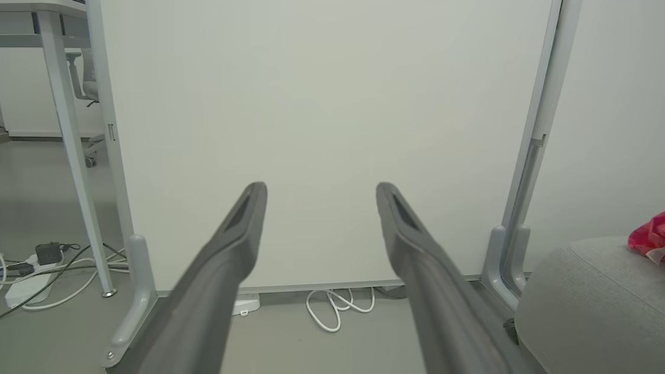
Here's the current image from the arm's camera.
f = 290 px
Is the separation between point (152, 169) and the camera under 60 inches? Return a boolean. true
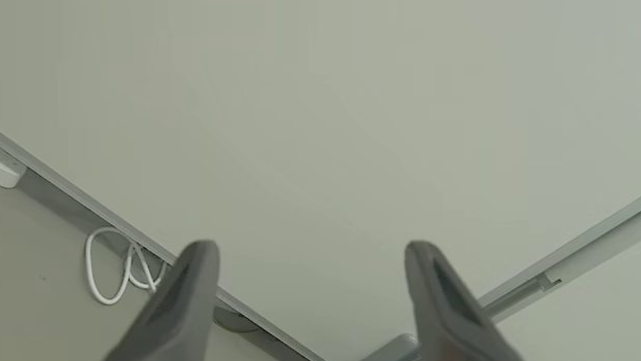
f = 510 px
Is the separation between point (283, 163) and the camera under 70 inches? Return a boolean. true
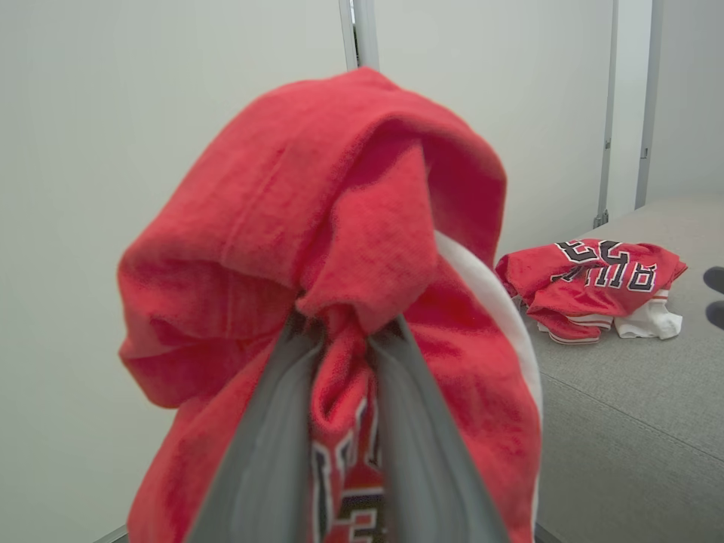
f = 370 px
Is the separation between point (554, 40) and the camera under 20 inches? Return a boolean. false
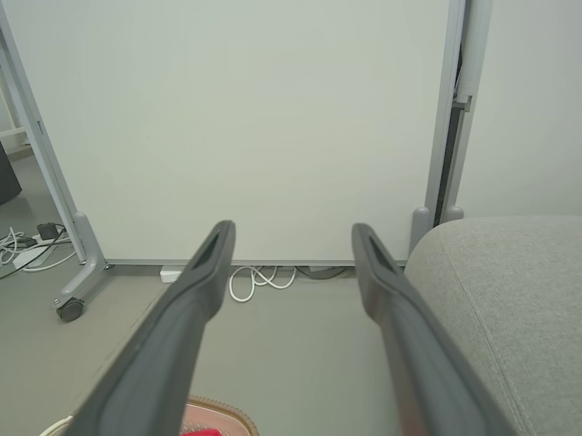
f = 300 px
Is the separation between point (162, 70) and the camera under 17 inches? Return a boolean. false
